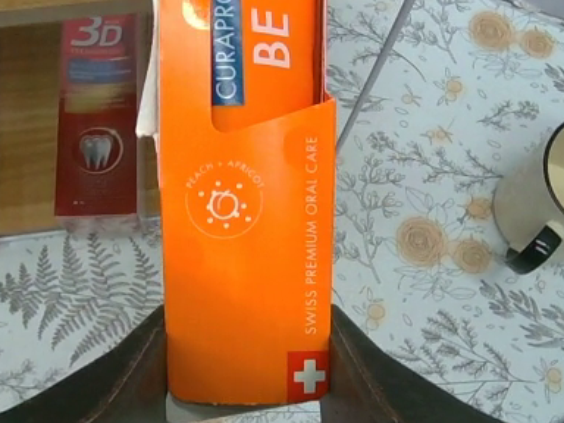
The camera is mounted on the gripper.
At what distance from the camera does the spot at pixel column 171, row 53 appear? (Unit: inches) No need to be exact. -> About 5 inches from the camera.
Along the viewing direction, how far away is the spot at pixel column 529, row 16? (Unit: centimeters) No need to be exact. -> That's 52 centimeters.
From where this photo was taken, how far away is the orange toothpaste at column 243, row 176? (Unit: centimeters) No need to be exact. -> 12 centimeters.
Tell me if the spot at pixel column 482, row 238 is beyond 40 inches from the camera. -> no
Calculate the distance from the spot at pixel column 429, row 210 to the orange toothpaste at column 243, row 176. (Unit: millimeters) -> I'd say 358 millimeters.
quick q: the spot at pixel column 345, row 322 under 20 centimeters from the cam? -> yes
